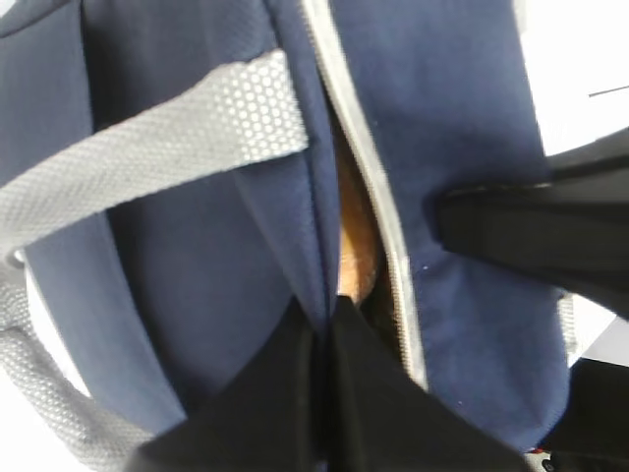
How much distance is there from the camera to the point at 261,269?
0.413ft

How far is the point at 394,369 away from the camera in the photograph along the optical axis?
0.276 ft

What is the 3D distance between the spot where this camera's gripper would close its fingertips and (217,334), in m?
0.035

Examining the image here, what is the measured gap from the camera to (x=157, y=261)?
141mm

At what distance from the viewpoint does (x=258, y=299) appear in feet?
0.423

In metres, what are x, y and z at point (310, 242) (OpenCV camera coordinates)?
(-0.001, 0.005, 0.105)

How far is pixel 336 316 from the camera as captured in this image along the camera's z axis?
10.4 cm

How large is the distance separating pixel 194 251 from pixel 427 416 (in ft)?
0.276

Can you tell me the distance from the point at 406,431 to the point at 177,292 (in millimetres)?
93

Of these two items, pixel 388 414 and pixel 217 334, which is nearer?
pixel 388 414

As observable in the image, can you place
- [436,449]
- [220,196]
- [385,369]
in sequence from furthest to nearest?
[220,196] → [385,369] → [436,449]

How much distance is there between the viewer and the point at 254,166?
10.6 centimetres

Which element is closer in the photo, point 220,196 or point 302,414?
point 302,414

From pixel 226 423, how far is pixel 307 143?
0.058 m

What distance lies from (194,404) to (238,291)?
1.79 inches

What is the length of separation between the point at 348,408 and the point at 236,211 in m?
0.066

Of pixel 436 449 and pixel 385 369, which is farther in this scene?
pixel 385 369

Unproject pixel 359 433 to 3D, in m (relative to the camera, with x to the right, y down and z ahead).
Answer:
(0.006, 0.028, 0.063)

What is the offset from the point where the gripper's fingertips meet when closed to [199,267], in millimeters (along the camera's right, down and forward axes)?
(-34, -18, 14)

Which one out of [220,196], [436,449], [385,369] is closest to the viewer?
[436,449]

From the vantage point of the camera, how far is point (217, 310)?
136 mm

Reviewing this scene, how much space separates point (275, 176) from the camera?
10.5cm

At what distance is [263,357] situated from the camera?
8.6 centimetres

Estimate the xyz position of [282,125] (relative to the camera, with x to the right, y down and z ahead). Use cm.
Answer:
(-0.7, -2.0, 10.1)
